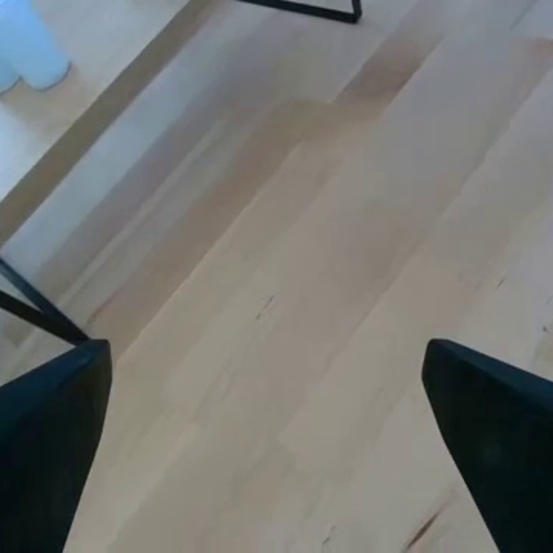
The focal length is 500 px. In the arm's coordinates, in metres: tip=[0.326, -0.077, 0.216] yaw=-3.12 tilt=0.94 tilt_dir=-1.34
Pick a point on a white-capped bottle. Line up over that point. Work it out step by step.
White-capped bottle: at (19, 33)
Where the gripper would land: (345, 508)
Gap right in the picture ≈ -0.154 m
Gap up in the picture ≈ 0.261 m
Picture right, in the arm's axes = (cos(yaw), sin(yaw)) = (cos(-3.12), sin(-3.12)) = (-1.000, -0.022)
Picture up, in the arm's axes = (-sin(yaw), cos(yaw)) = (0.022, -1.000)
Move = gap right × picture right + gap up × picture up = -0.154 × (-1.000, -0.022) + 0.261 × (0.022, -1.000) = (0.160, -0.258) m
New position = tip + move = (0.326, -0.077) + (0.160, -0.258) = (0.486, -0.335) m
Length of the move = √(0.160² + (-0.258)²) = 0.304 m
Already lined up (within 0.02 m)? 0.304 ≥ 0.02, so no
